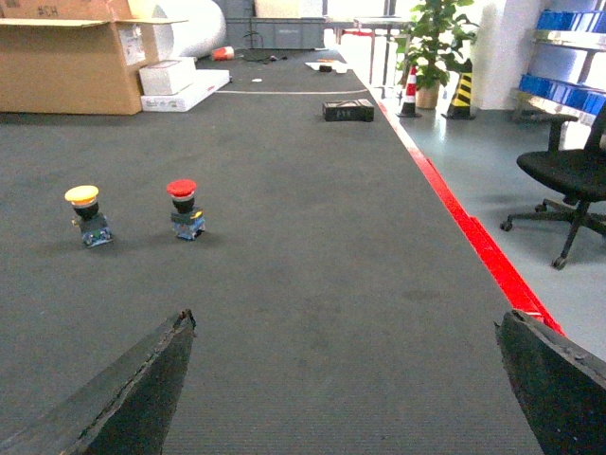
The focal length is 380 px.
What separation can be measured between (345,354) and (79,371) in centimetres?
24.8

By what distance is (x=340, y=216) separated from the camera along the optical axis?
24.29 inches

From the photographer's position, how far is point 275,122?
1083 mm

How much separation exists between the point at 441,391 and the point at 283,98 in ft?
4.056

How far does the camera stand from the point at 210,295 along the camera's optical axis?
0.442m

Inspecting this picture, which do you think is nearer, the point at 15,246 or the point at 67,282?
the point at 67,282

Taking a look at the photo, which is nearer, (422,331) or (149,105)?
(422,331)

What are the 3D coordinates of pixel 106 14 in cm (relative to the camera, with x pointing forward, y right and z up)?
(106.5, -57.0, 62.4)

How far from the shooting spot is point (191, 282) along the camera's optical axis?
46.1 cm

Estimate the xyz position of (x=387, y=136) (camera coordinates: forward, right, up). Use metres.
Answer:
(0.988, 0.204, 0.258)

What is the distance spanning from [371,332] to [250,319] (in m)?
0.128

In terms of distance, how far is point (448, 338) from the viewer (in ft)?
1.272

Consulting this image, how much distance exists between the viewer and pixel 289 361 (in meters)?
0.361

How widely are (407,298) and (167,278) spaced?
0.291 m

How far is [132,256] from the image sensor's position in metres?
0.506

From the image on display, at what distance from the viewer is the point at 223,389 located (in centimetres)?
33.6

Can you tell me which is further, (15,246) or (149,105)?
(149,105)
